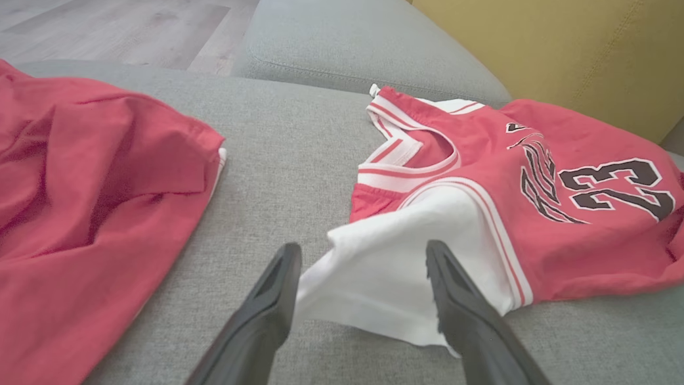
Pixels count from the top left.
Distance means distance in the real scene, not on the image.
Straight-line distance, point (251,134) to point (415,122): 15.3 centimetres.
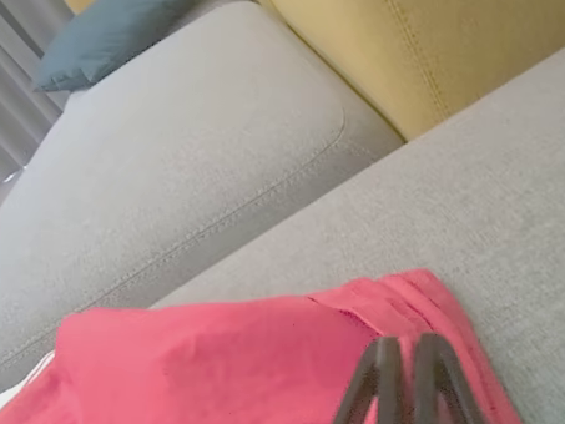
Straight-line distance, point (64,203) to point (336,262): 53.1 centimetres.
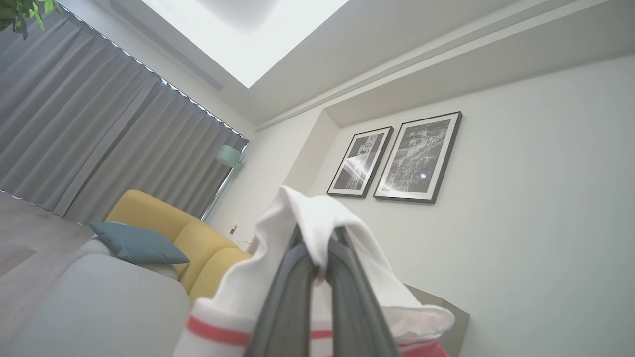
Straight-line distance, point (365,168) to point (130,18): 346.9 centimetres.
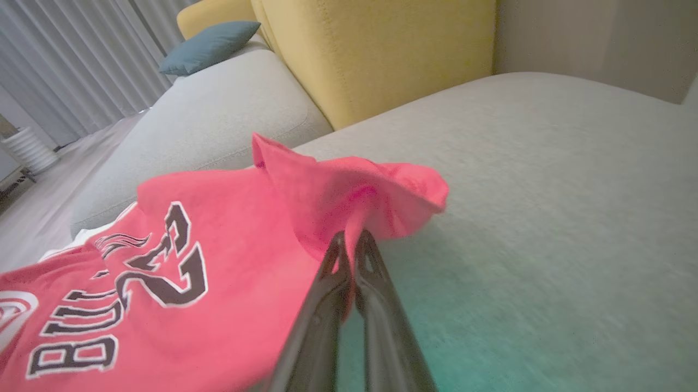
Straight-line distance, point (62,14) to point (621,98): 412.6 centimetres.
